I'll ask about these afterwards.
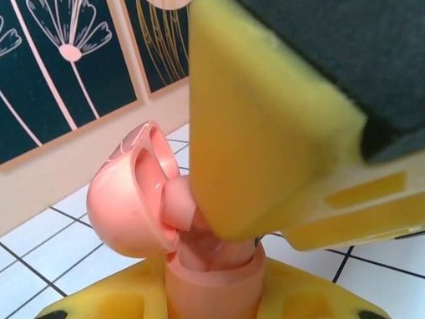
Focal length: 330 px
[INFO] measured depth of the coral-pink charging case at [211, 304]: 7.0 cm.
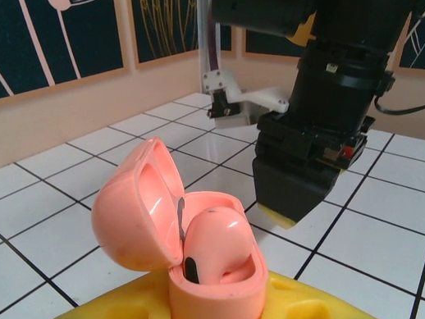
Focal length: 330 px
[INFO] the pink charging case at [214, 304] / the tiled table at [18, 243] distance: 39.5 cm.
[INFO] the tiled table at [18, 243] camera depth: 37.1 cm.
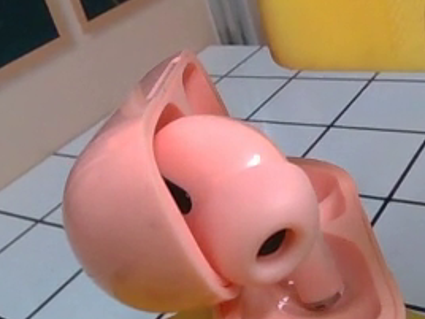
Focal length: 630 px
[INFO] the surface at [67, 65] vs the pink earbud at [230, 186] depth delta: 65.4 cm.
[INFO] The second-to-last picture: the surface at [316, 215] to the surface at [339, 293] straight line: 12.1 cm.
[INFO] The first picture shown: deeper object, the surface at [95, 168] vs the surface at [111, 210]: The surface at [95, 168].
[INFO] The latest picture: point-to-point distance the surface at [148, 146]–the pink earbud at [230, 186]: 1.0 cm.
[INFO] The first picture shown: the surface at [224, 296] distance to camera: 7.0 cm.
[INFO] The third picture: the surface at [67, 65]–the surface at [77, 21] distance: 5.3 cm.
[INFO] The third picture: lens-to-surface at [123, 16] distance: 77.9 cm.
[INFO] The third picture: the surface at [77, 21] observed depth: 72.7 cm.
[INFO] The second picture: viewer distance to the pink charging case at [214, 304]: 5.9 cm.
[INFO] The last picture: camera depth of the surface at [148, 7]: 81.0 cm.
